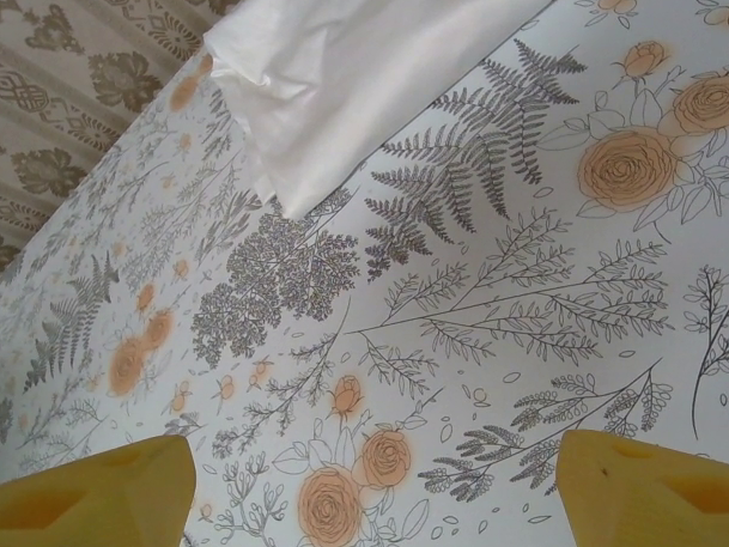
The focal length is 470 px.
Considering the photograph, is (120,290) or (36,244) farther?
(36,244)

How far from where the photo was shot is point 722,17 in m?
0.204

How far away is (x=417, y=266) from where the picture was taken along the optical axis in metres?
0.250

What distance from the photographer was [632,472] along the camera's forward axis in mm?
70

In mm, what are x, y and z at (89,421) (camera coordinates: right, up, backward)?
(-219, -118, -370)

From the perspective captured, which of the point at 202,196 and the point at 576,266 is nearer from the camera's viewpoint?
the point at 576,266

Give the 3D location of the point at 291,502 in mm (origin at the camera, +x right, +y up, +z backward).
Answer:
(-39, -121, -246)

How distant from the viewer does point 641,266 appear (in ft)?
0.628

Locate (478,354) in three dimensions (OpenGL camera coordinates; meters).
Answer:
(0.053, -0.038, -0.217)

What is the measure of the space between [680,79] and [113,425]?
0.414 meters

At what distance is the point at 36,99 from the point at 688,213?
1.848ft

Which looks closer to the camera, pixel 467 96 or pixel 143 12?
pixel 467 96

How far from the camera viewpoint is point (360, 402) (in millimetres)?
243

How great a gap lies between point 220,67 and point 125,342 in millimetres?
235

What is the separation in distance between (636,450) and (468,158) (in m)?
0.199

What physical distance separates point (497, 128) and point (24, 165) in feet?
1.690

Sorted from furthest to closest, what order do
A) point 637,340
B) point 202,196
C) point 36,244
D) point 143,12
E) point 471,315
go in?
point 36,244 > point 143,12 > point 202,196 > point 471,315 > point 637,340

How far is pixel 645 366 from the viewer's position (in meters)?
0.179

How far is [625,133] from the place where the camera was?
21.2cm

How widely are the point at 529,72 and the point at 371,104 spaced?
0.087 meters

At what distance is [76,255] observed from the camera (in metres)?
0.475

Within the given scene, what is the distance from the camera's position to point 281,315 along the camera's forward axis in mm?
292

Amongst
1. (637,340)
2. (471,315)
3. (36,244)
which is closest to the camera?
(637,340)
